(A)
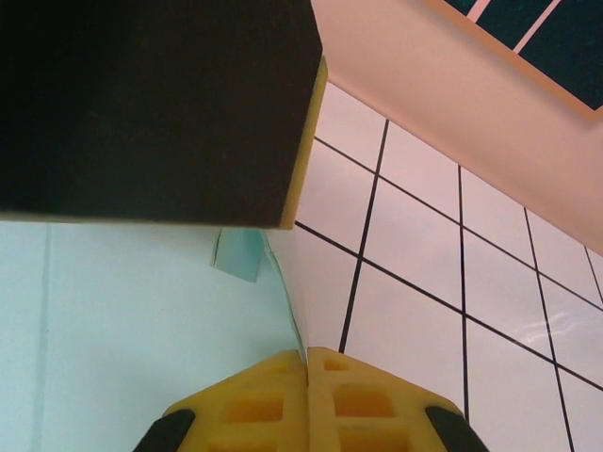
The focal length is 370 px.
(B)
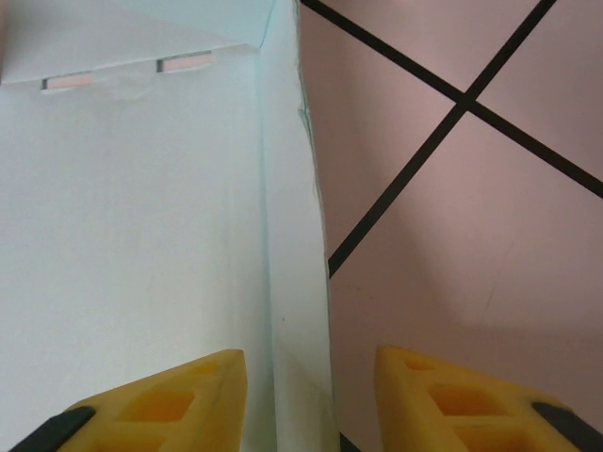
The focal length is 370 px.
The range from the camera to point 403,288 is 10.7 cm.
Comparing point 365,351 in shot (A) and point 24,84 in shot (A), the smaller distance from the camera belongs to point 24,84 in shot (A).
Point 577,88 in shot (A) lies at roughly 36.9 cm from the camera.
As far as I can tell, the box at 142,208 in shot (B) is 12.3 cm from the camera.
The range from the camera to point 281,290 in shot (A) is 23.0 cm.
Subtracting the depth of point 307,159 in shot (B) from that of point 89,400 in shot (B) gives -4.4 cm.
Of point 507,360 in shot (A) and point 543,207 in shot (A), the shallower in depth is point 507,360 in shot (A).
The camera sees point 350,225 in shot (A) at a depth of 29.3 cm.
